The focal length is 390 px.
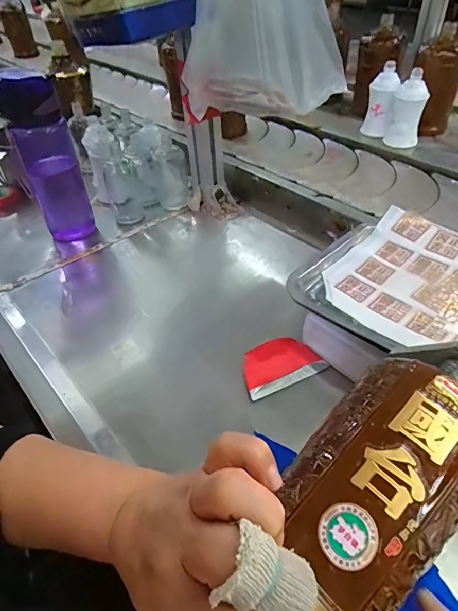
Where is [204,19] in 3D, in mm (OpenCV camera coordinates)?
(-28, -325, 445)

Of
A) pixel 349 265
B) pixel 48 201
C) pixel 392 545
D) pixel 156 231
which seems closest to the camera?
pixel 392 545

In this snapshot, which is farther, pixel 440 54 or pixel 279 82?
pixel 440 54

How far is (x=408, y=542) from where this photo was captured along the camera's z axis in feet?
0.637

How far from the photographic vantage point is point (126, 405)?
0.779 m

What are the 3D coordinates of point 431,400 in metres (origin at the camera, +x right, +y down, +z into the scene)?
(0.113, 0.053, 0.220)

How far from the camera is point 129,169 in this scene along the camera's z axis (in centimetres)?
61.9

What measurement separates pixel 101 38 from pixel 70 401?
1.648ft

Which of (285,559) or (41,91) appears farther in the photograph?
(41,91)

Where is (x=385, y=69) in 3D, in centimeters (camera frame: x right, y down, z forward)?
(27.9, -42.0, 69.7)

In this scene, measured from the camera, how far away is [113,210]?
68.8cm

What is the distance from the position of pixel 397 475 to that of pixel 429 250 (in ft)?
1.137

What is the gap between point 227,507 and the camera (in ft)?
0.556

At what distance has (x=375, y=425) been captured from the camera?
220mm

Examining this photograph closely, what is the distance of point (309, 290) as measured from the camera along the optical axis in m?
0.433

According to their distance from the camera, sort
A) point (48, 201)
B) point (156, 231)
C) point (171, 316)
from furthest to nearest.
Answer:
1. point (171, 316)
2. point (156, 231)
3. point (48, 201)

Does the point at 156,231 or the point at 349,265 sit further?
the point at 156,231

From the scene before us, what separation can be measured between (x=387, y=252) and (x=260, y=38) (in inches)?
11.45

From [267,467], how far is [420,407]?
9.4cm

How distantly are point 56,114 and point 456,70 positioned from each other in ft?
2.268

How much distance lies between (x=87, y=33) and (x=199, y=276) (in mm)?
396

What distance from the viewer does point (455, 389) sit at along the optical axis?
223 mm

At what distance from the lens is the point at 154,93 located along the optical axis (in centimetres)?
108.9
